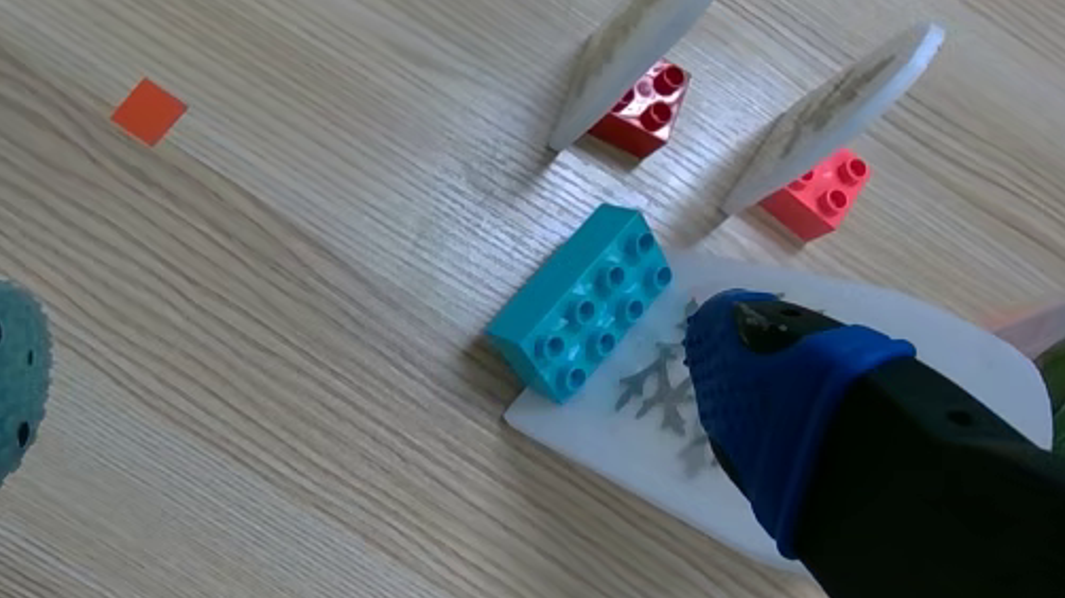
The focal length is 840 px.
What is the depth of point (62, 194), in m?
0.290
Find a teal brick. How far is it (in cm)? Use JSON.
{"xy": [571, 312], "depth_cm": 27.5}
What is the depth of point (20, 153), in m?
0.290
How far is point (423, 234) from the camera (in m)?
0.310
